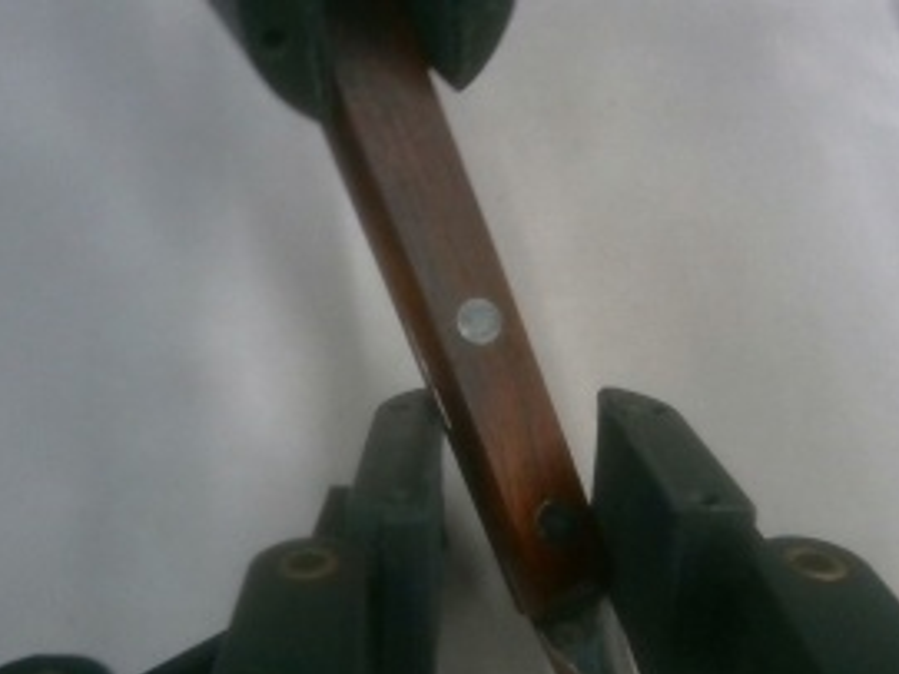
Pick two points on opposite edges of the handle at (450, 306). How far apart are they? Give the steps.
Actual size: about 1.2 cm
Opposite edges: (405, 324), (510, 284)
Size in pixels = sqrt((510 - 405)^2 + (324 - 284)^2) = 112 px
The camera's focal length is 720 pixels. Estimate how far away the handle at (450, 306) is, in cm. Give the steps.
Distance = focal length * actual size / size in pixels = 720 * 1.2 / 112 = 7.7 cm
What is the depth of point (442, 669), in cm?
10.8
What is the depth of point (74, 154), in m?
0.123
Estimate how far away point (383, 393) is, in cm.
12.1
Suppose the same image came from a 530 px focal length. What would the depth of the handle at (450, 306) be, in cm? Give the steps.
Distance = focal length * actual size / size in pixels = 530 * 1.2 / 112 = 5.7 cm
